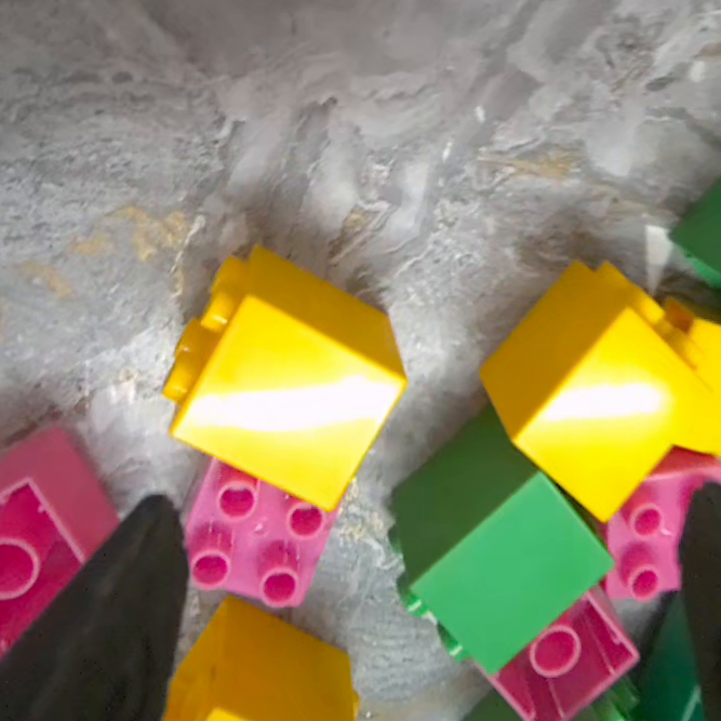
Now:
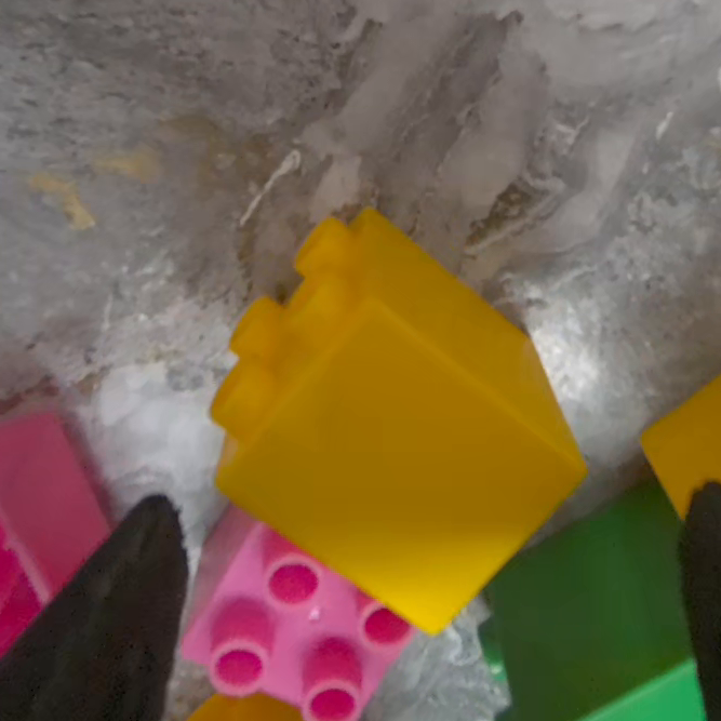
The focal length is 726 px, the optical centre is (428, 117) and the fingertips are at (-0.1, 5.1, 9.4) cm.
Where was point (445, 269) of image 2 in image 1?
[317, 277]
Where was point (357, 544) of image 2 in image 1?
[268, 457]
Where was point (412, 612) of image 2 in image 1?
[314, 497]
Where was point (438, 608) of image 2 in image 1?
[328, 487]
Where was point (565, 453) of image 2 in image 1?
[398, 377]
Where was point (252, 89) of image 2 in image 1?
[164, 180]
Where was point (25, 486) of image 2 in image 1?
[48, 472]
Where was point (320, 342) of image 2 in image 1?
[221, 331]
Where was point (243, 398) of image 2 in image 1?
[180, 378]
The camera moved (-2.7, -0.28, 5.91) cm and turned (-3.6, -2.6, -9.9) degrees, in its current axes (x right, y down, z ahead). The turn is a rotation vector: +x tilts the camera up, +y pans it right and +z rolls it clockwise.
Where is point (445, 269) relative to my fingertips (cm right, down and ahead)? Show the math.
Same point in image 1: (317, 277)
Lens distortion: small
With the camera's turn undone = (317, 277) rotated by (3.6, 2.6, 9.9) degrees = (330, 211)
Parallax in x = 330 - 445 = -115 px
Pixels from centre = 330 - 428 = -98 px
Depth = (focal length × move right - pixels from centre × move ahead) / parallax = (726 × (-2.7) - (-98) × 5.91) / (-115) = (-1960.2 - (-579.18)) / (-115) = -1381.02 / (-115) = 12.0 cm
Right of the camera = (x - centre x) × depth / focal length = (445 - 428) × 12.0 / 726 = 0.3 cm
Down from the camera = (y - centre y) × depth / focal length = (269 - 117) × 12.0 / 726 = 2.5 cm
From the fingertips = (right, down, depth) - fingertips = (0.3, 2.5, 12.0) - (-0.1, 5.1, 9.4) = (0.4, -2.6, 2.6) cm
Between the fingers? no
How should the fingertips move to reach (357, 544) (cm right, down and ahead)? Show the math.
Same point in image 1: (268, 457)
Lens distortion: small
With the camera's turn undone = (268, 457) rotated by (3.6, 2.6, 9.9) degrees = (256, 372)
Parallax in y = 372 - 544 = -172 px
Pixels from centre = 372 - 117 = 255 px
Depth = (focal length × move down - pixels from centre × move ahead) / parallax = (726 × (-0.28) - 255 × 5.91) / (-172) = (-203.28 - 1507.05) / (-172) = -1710.33 / (-172) = 9.9 cm
Right of the camera ≈ -1.0 cm
Down from the camera ≈ 5.5 cm
From the fingertips = (right, down, depth) - fingertips = (-1.0, 5.5, 9.9) - (-0.1, 5.1, 9.4) = (-0.9, 0.4, 0.5) cm
Between the fingers? yes
